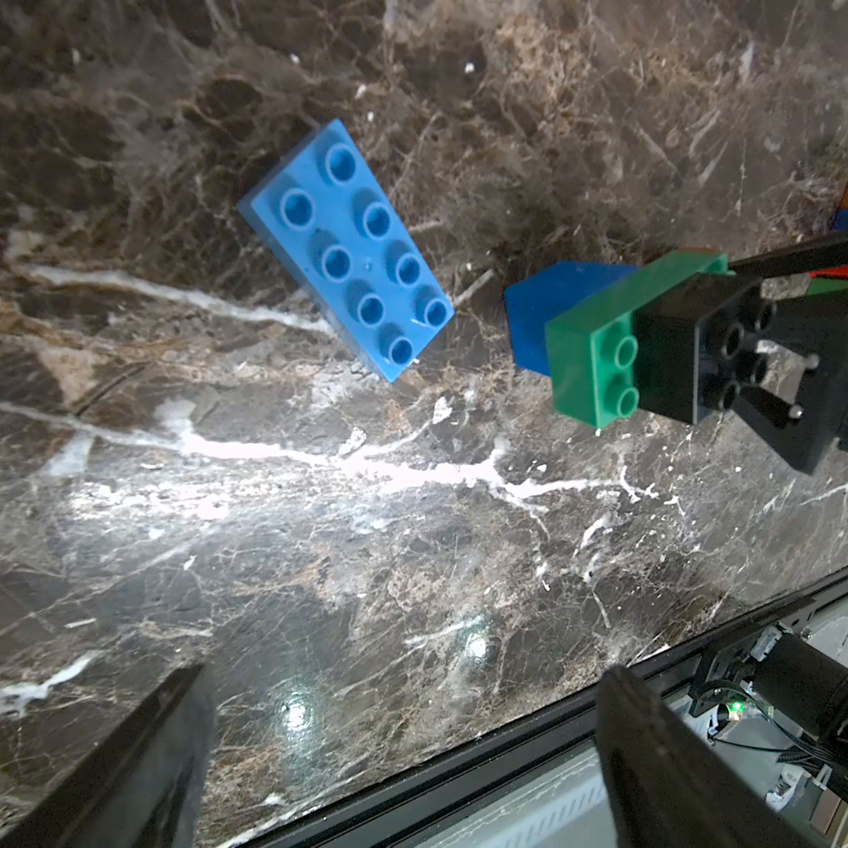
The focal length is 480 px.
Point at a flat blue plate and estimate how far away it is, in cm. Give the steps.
Pixel: (350, 249)
Opposite edges: (286, 163), (430, 341)
Size in the image = sqrt((430 - 286)^2 + (341 - 163)^2) = 229 px
Real size: about 6.4 cm
Depth = focal length * real size / size in the image = 480 * 6.4 / 229 = 13.4 cm
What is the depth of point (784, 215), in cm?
26.8
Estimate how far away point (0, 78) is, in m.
0.104
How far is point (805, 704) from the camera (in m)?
0.406
